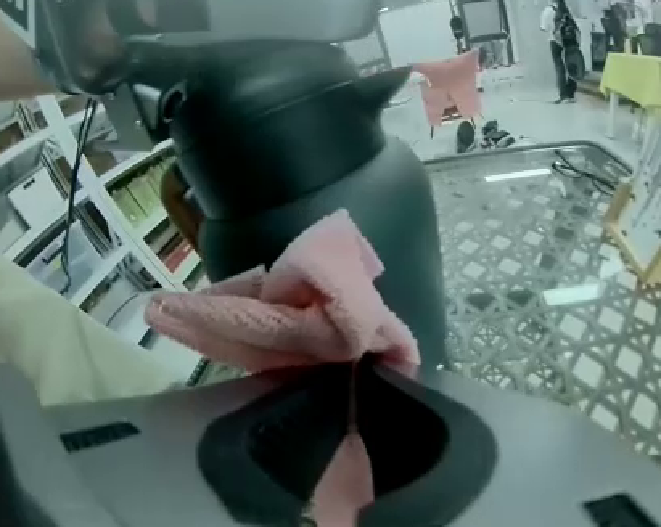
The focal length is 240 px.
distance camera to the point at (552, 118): 175 cm
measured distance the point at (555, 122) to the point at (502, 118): 67 cm
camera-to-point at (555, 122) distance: 165 cm
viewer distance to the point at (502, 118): 219 cm
